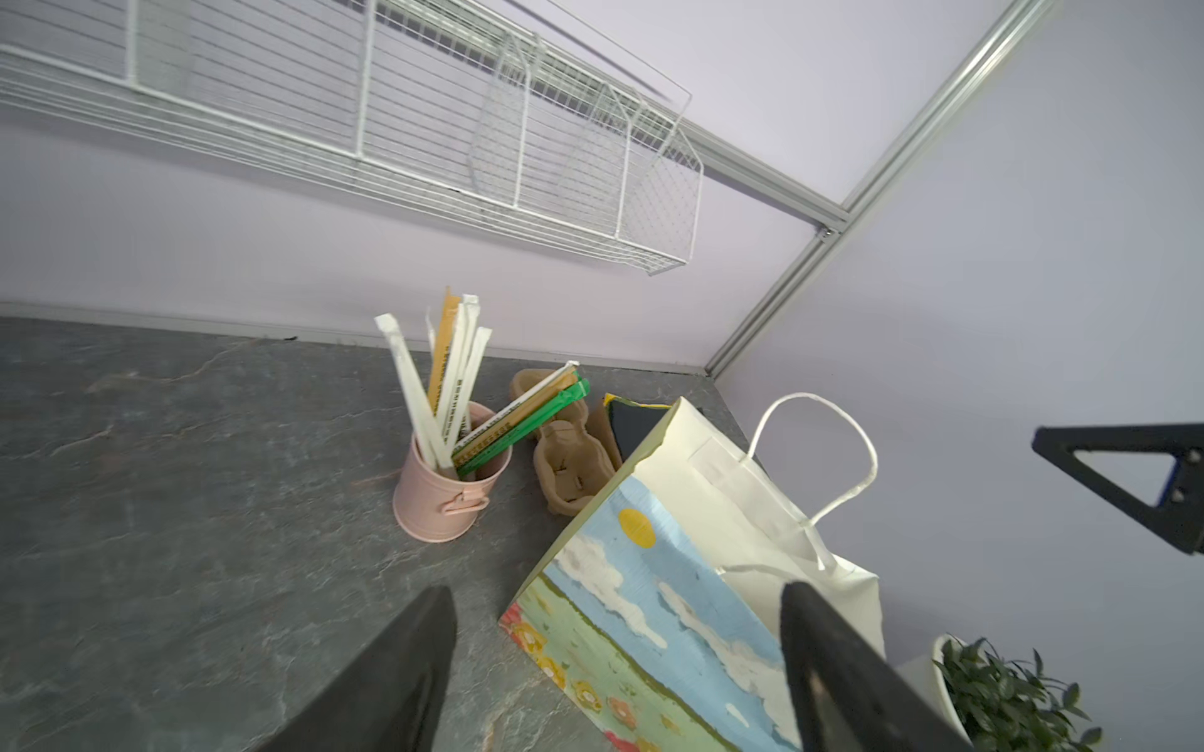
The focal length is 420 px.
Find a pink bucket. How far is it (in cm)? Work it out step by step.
Location: (436, 505)
Endpoints: (401, 474), (488, 501)
Span in the image = √((488 − 401)² + (501 − 474)²) = 91 px
True span ≈ 8.7 cm
Depth = focal length × true span ÷ span in the image = 420 × 8.7 ÷ 91 = 40.2 cm
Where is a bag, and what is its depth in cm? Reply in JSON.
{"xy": [641, 615], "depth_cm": 31.8}
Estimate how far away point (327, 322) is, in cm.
56.6
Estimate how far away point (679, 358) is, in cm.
95.3
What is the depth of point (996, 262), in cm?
63.1
